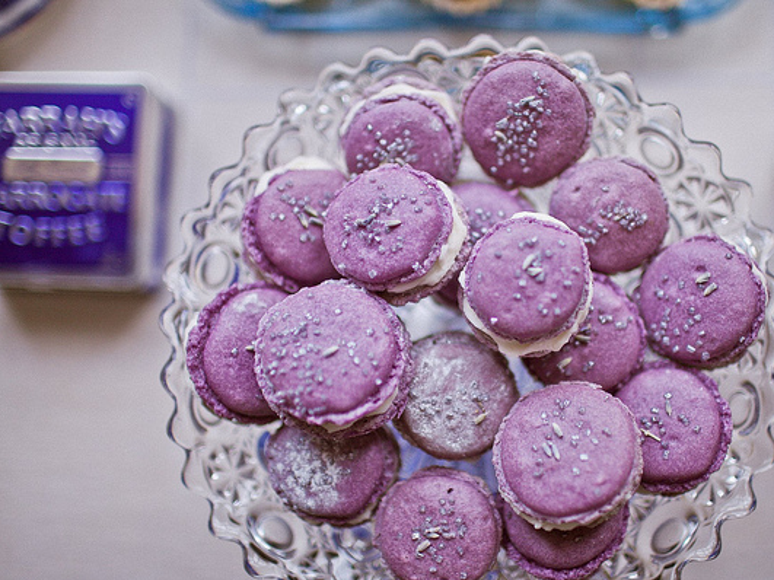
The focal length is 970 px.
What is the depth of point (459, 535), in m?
0.286
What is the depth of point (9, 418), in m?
0.369
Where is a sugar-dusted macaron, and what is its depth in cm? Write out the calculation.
Location: (334, 359)
Edge pixels: (263, 318), (404, 400)
Size in the image = sqrt((404 - 263)**2 + (400 - 318)**2) = 163 px
Real size ~ 4.6 cm
Distance from the camera = focal length * real size / size in the image = 970 * 4.6 / 163 = 27.4 cm
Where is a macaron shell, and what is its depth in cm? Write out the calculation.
Location: (567, 455)
Edge pixels: (502, 496), (631, 416)
Size in the image = sqrt((631 - 502)**2 + (496 - 416)**2) = 152 px
Real size ~ 4.4 cm
Distance from the camera = focal length * real size / size in the image = 970 * 4.4 / 152 = 28.1 cm
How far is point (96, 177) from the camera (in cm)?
35.7
